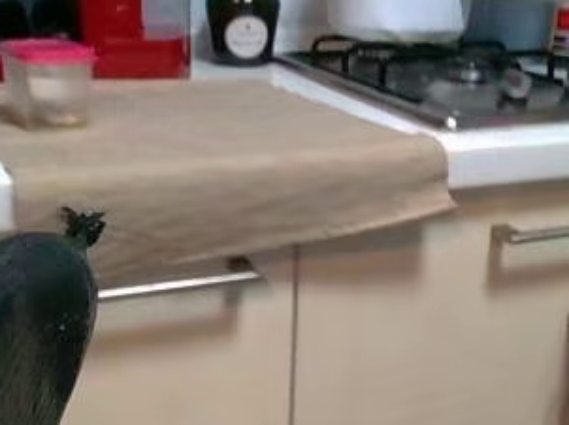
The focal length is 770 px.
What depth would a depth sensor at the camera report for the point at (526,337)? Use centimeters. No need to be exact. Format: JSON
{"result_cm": 77}
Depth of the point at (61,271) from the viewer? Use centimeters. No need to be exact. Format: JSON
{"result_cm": 9}
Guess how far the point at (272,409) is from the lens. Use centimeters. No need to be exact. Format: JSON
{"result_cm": 68}
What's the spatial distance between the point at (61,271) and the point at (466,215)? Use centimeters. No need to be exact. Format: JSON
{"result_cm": 63}
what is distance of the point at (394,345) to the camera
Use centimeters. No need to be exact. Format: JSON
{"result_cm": 71}
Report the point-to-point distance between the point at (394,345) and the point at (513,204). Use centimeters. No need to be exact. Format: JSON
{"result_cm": 17}
